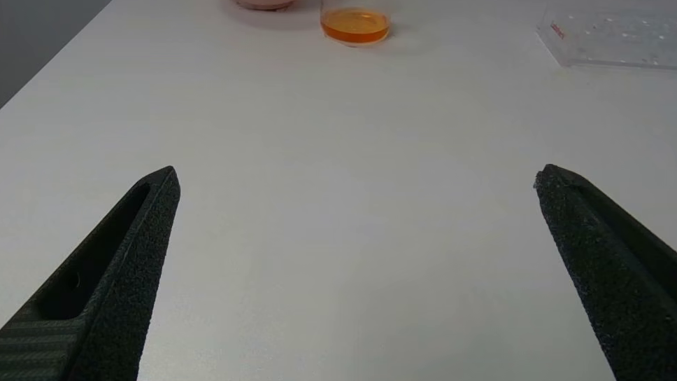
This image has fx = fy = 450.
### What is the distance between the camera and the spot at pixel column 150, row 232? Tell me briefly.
The distance between the lens and the spot at pixel column 150, row 232 is 4.0 inches.

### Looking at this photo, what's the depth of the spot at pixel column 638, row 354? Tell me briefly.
The spot at pixel column 638, row 354 is at a depth of 3.2 inches.

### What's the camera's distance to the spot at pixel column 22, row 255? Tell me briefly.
The z-distance from the camera to the spot at pixel column 22, row 255 is 9.9 inches.

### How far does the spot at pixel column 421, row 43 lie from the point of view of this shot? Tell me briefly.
The range from the camera to the spot at pixel column 421, row 43 is 18.4 inches.

